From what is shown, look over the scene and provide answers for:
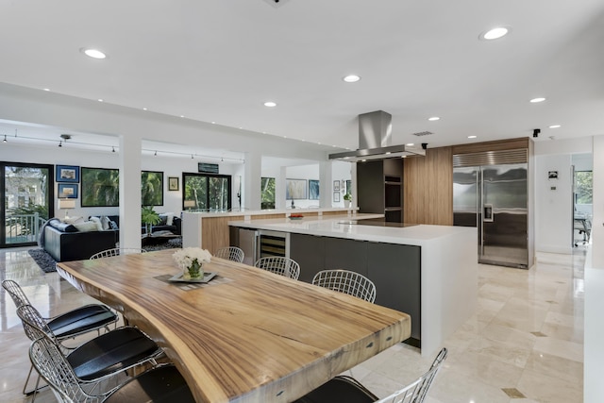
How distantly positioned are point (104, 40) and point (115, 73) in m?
0.63

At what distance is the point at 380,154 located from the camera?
3.78 m

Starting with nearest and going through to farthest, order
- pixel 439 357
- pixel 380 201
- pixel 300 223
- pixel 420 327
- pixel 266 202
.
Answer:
pixel 439 357
pixel 420 327
pixel 300 223
pixel 380 201
pixel 266 202

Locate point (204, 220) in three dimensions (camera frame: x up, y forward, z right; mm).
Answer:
(-239, 4027, -1238)

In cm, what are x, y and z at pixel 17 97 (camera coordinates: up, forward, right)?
(124, 380, -340)

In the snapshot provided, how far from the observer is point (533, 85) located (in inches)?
116

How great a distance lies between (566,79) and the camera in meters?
2.82

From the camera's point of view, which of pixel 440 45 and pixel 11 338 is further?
pixel 11 338

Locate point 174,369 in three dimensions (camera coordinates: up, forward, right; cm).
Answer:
(-76, 144, -58)

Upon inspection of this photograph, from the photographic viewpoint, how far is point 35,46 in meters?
2.26

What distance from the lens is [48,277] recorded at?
4957 millimetres

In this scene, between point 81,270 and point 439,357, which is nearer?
point 439,357

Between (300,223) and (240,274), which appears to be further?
(300,223)

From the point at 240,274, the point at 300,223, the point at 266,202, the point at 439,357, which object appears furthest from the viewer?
the point at 266,202

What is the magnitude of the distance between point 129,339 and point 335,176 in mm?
11697

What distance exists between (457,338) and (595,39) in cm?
249

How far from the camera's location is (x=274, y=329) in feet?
4.02

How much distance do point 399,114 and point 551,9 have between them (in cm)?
225

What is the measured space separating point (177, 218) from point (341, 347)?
8.74m

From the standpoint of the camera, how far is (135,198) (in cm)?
457

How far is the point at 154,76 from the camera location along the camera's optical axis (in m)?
2.81

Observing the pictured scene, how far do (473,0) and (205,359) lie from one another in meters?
2.10

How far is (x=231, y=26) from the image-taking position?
1.98m
